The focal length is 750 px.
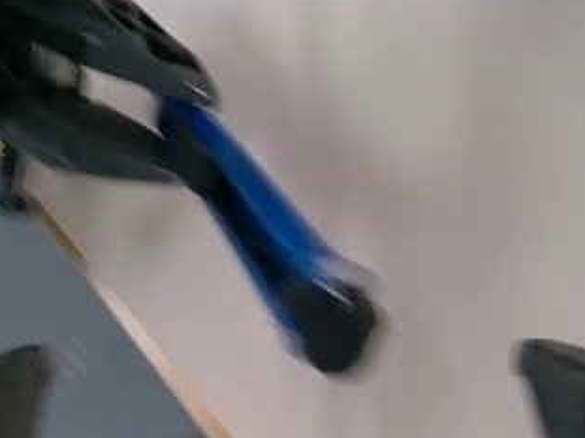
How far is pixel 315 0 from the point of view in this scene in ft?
0.853

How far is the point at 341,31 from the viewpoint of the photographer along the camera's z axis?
9.66 inches

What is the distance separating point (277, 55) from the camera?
0.856 feet

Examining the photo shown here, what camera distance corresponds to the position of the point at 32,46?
7.76 inches

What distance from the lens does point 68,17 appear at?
7.34 inches

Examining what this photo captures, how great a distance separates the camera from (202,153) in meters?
0.181

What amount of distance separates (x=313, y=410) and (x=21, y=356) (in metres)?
0.114

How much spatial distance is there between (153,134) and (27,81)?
38mm

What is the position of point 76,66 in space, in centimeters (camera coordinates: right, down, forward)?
(-5.9, -4.1, 20.6)

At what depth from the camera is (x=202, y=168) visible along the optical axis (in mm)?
180

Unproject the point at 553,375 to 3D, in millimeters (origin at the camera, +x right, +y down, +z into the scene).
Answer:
(33, 20, 94)

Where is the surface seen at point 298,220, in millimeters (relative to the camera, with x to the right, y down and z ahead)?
(1, 1, 159)

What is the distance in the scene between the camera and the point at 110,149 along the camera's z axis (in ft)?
0.626

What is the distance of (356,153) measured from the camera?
0.722 feet
